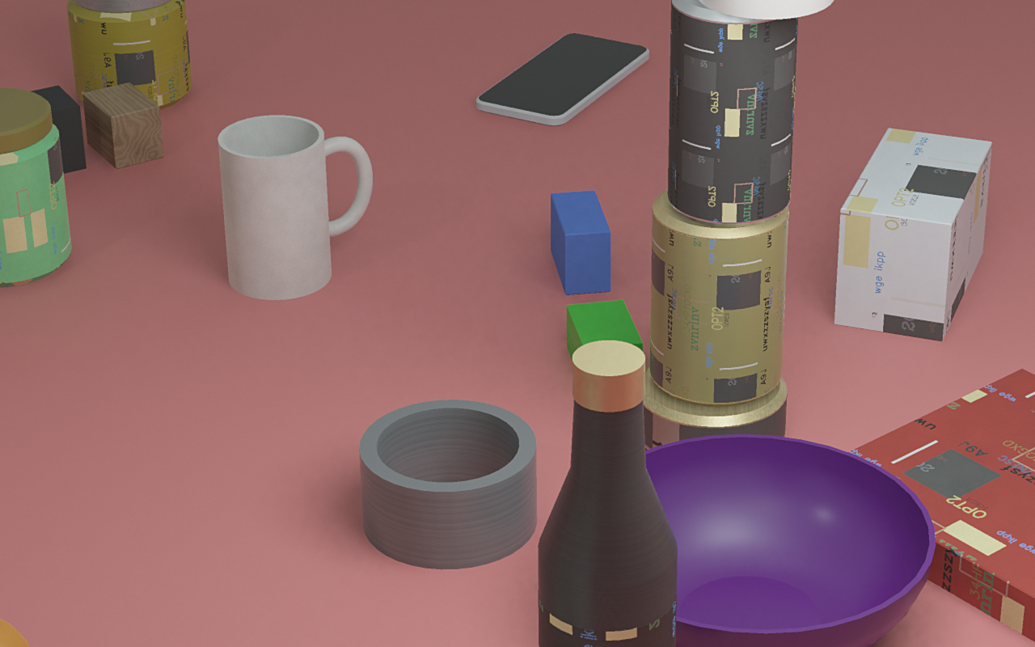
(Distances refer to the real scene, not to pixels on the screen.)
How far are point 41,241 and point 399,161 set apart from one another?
284mm

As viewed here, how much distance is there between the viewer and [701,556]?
1289 millimetres

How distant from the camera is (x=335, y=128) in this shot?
5.886ft

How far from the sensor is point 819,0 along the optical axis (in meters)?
1.257

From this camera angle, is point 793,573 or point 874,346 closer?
point 793,573

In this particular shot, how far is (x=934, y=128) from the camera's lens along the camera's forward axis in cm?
178.1

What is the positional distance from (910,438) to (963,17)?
0.701m

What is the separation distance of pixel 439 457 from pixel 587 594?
0.330 meters

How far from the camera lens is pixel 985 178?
156.5 cm

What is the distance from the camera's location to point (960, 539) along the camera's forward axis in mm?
1267

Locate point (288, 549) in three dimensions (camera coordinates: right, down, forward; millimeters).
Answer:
(-122, 120, 1314)

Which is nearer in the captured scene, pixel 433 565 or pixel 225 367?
pixel 433 565

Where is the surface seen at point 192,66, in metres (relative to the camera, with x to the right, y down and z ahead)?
(-0.249, -0.197, 1.900)

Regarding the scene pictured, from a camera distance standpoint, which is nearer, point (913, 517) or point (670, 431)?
point (913, 517)

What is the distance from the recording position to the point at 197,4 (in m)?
2.016

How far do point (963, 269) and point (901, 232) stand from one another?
0.078 metres

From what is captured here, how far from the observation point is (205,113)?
1.821 metres
